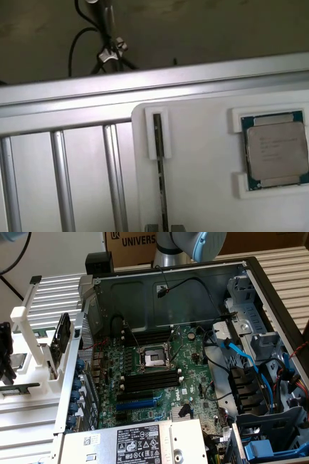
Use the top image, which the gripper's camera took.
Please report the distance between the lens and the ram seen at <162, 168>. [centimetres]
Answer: 18.7 cm
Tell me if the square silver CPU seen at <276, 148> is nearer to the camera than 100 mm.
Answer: No
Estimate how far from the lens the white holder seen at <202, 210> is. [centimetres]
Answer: 20.3 cm
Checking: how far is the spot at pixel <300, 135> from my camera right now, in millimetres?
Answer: 199 mm
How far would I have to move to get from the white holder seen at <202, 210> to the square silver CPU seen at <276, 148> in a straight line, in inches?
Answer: 2.7 in
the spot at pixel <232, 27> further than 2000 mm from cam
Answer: No
